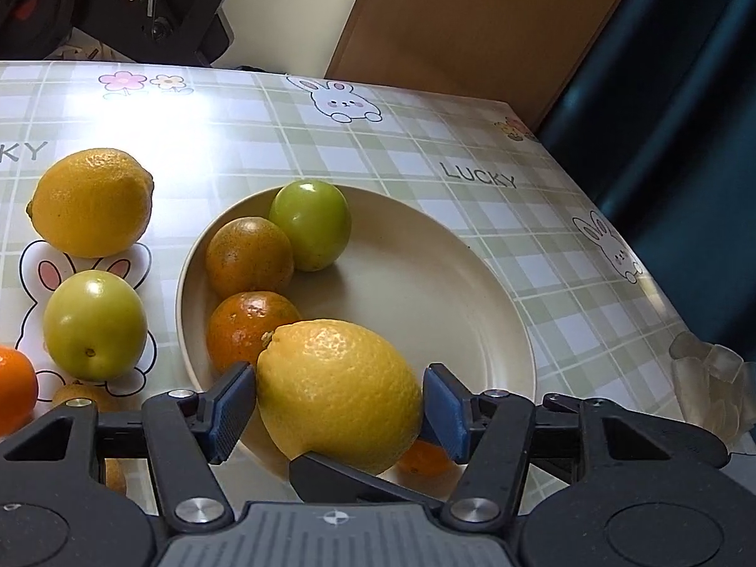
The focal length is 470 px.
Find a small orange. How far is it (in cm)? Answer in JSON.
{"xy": [424, 458], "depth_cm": 18.7}
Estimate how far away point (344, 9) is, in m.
1.07
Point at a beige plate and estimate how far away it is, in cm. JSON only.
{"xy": [440, 291], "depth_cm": 28.3}
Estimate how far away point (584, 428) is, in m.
0.08
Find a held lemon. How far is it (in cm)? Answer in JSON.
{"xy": [341, 391], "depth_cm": 13.6}
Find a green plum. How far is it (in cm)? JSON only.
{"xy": [311, 224], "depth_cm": 23.6}
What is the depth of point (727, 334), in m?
0.39
